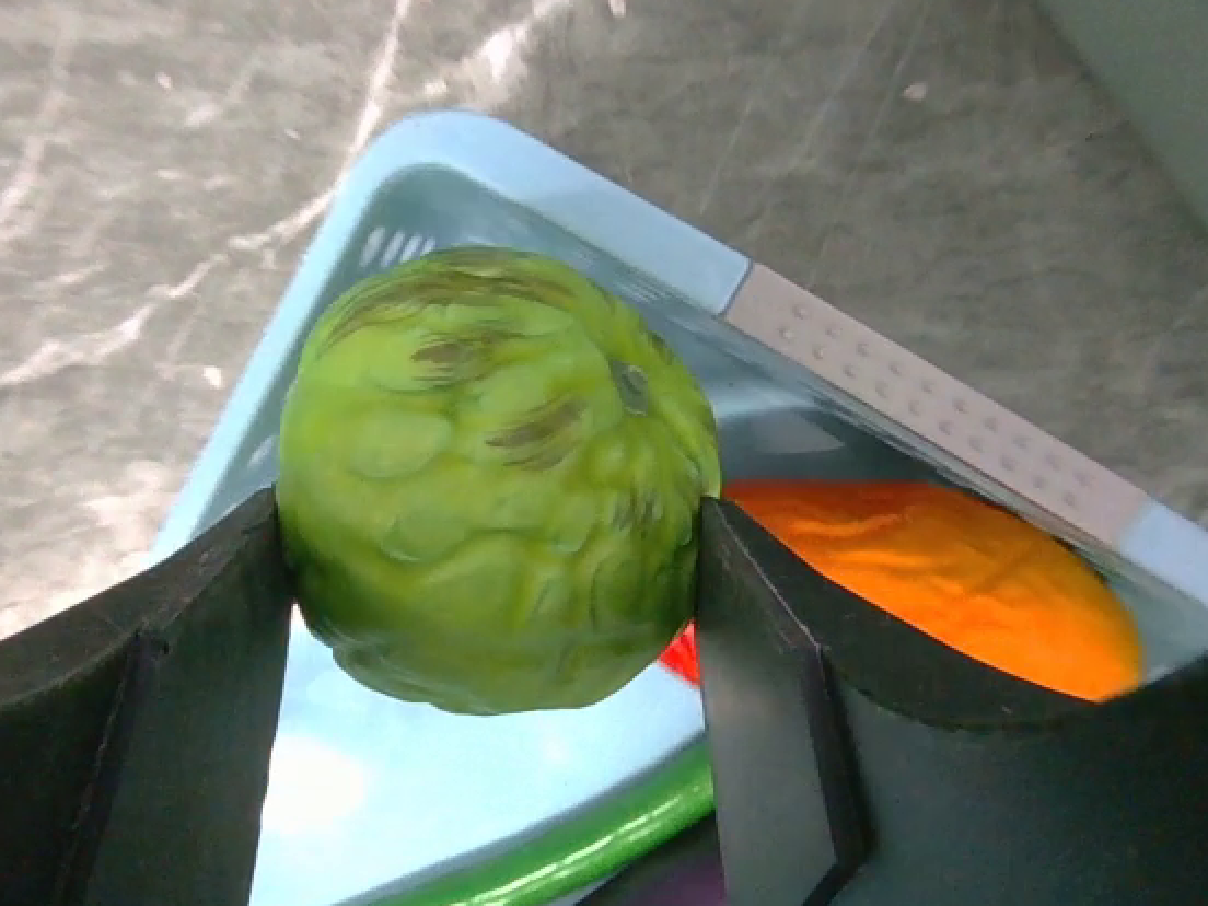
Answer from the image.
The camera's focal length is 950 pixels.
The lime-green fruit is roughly 5.9 centimetres across.
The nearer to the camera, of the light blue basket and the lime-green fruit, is the lime-green fruit.
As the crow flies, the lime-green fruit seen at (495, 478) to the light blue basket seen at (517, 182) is 5.8 centimetres.
